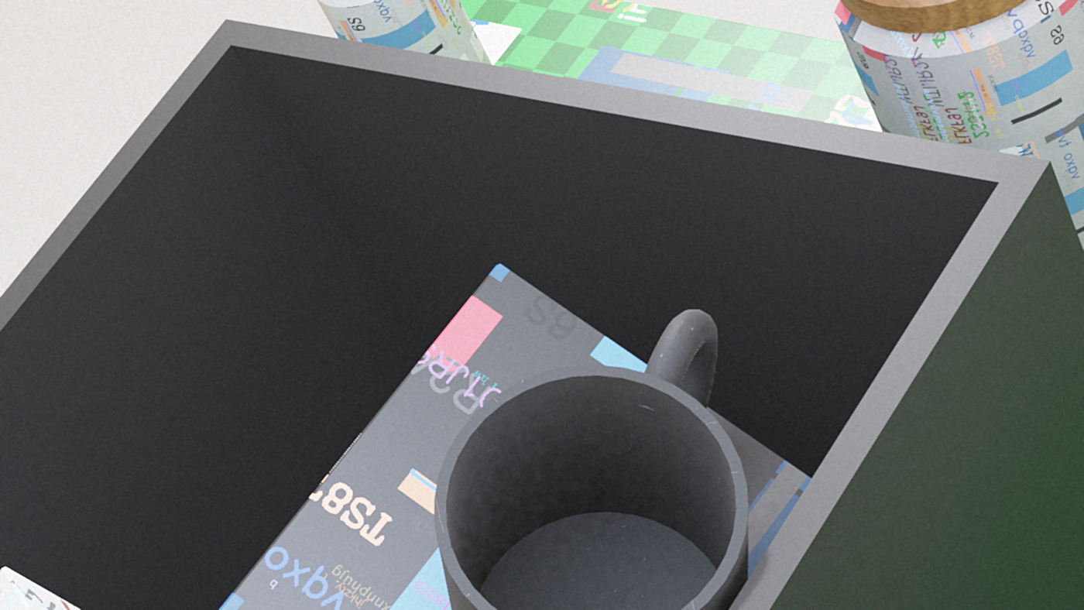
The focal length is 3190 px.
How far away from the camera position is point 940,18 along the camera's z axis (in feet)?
3.186

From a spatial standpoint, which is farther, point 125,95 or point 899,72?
point 125,95

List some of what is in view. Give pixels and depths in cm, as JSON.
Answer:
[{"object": "mug", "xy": [598, 489], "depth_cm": 85.9}]

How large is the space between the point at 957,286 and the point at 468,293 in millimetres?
265

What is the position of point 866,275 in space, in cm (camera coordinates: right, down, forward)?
(9.2, -0.8, 90.6)

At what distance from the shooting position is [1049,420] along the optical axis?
0.859m

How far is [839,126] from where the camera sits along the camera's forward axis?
0.873 m

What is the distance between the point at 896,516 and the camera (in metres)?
0.805

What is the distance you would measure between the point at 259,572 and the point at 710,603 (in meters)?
0.156

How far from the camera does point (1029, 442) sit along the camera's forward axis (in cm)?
85.2

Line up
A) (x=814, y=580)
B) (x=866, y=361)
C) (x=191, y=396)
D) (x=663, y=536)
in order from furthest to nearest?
(x=191, y=396)
(x=866, y=361)
(x=663, y=536)
(x=814, y=580)

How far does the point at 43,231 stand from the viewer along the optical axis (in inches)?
99.10

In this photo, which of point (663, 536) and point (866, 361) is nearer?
point (663, 536)

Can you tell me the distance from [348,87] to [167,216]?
7.0cm

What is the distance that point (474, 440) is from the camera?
0.799 meters

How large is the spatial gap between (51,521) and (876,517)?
0.297 m

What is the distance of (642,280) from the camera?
978 mm

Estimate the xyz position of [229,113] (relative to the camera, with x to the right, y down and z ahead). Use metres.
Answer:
(-0.099, -0.061, 1.009)
